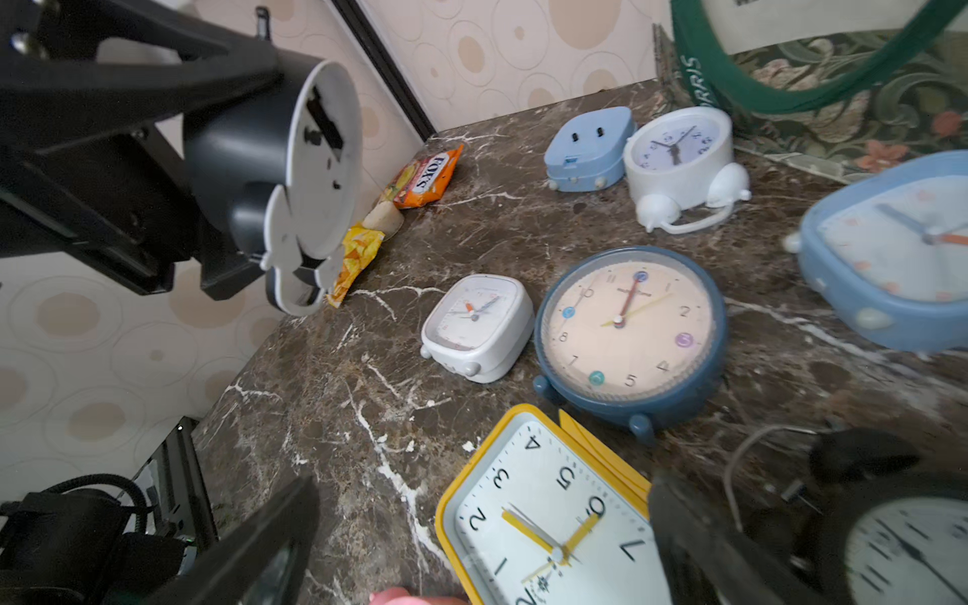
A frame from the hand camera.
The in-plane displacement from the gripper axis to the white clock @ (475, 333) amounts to 1 centimetre left and 7 centimetres down.
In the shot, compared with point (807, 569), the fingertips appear higher.
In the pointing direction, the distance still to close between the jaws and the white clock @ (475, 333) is 19 centimetres.
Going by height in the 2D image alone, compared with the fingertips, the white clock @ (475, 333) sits higher.
